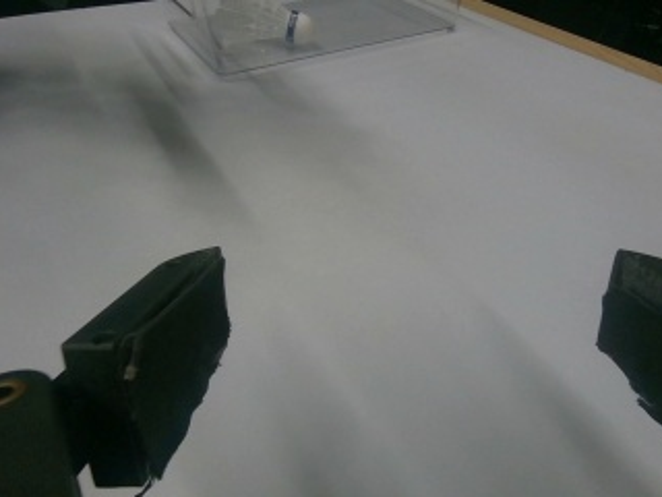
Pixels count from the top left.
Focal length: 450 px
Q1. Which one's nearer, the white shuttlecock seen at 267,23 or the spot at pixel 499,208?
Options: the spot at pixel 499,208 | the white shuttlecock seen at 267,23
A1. the spot at pixel 499,208

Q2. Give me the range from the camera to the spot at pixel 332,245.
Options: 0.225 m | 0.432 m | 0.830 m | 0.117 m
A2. 0.225 m

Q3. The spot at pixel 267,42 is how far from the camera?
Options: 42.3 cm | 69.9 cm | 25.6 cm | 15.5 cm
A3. 42.3 cm

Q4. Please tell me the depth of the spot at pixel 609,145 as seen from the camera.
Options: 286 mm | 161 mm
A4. 286 mm

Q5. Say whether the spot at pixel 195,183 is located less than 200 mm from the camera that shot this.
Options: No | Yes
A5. No

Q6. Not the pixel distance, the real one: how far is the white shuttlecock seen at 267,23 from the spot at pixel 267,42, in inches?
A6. 0.6 in

